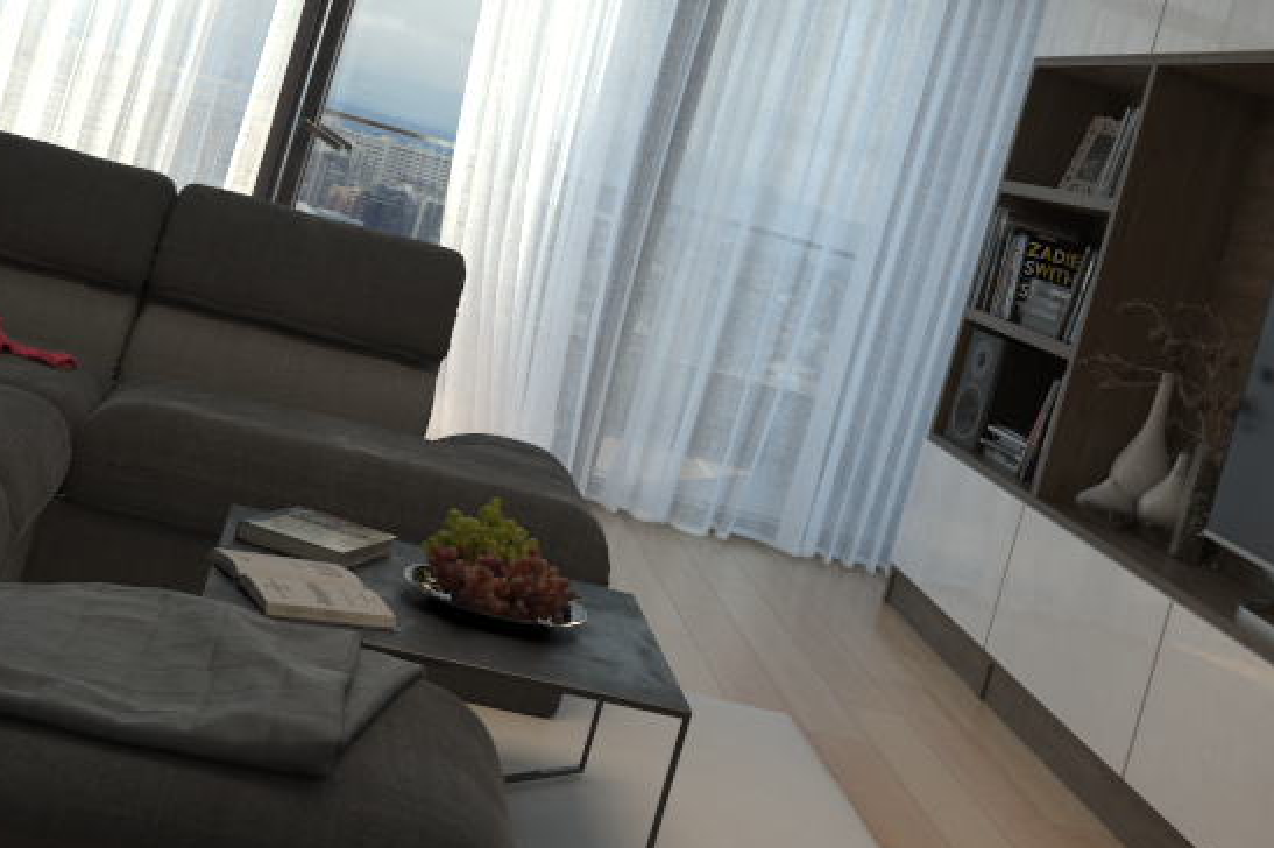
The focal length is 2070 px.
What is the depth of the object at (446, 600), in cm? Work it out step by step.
Opposite edges: (405, 581), (587, 617)
Actual size ≈ 29.2 cm
Apparent size = √((587 − 405)² + (617 − 581)²) = 186 px
Distance = focal length × actual size / apparent size = 2070 × 29.2 / 186 = 325.0 cm
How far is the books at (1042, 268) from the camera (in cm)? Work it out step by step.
Opposite edges: (1031, 231), (1019, 322)
Actual size ≈ 26.3 cm
Apparent size = √((1031 − 1019)² + (322 − 231)²) = 92 px
Distance = focal length × actual size / apparent size = 2070 × 26.3 / 92 = 591.8 cm
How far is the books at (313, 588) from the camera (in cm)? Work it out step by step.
Opposite edges: (211, 553), (395, 625)
Actual size ≈ 28.8 cm
Apparent size = √((395 − 211)² + (625 − 553)²) = 198 px
Distance = focal length × actual size / apparent size = 2070 × 28.8 / 198 = 301.1 cm
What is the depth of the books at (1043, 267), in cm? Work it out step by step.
Opposite edges: (1028, 230), (1015, 319)
Actual size ≈ 26.0 cm
Apparent size = √((1028 − 1015)² + (319 − 230)²) = 90 px
Distance = focal length × actual size / apparent size = 2070 × 26.0 / 90 = 598.0 cm
